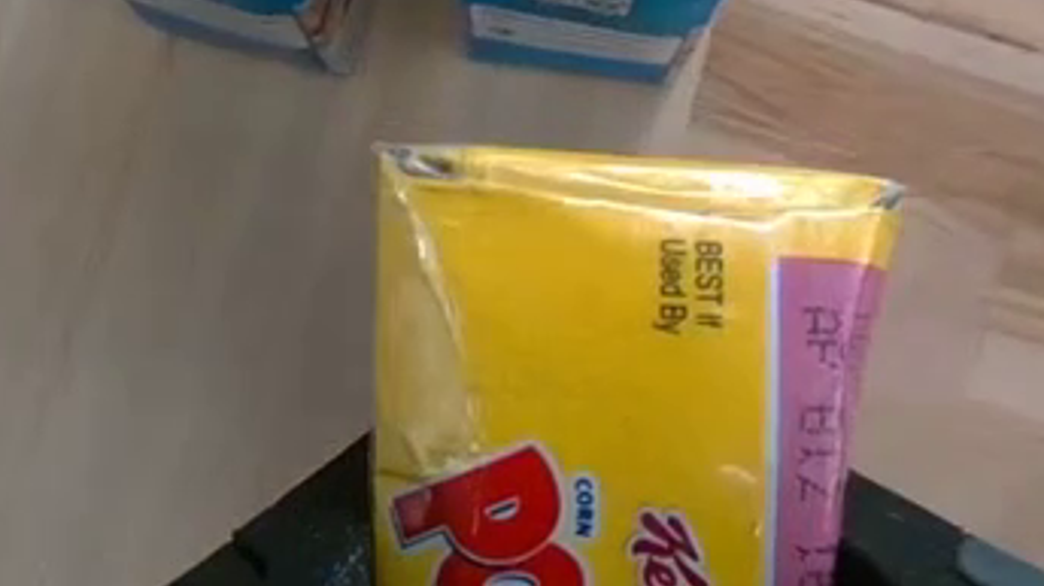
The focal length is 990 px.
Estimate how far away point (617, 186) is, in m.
0.07
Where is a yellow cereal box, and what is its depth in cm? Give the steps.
Location: (632, 299)
Edge pixels: (373, 487), (837, 497)
Apparent size = sqrt((837 - 373)^2 + (497 - 487)^2) = 464 px
Real size ≈ 3.5 cm
Distance from the camera = focal length * real size / apparent size = 990 * 3.5 / 464 = 7.5 cm
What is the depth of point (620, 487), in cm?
7.2
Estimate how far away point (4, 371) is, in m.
0.20
